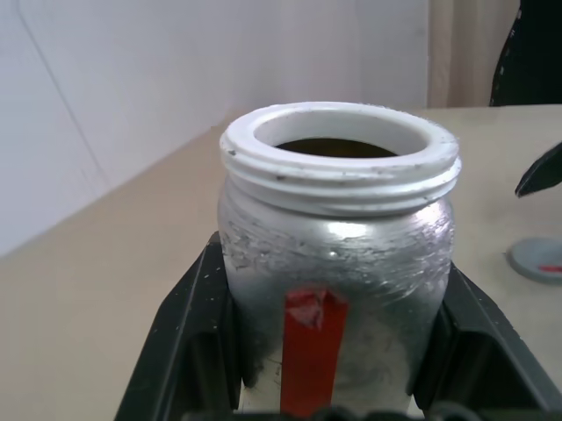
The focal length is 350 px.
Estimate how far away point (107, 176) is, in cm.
62.0
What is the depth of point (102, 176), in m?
0.610
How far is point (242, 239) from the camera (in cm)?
5.8
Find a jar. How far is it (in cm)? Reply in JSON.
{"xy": [354, 228], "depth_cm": 5.3}
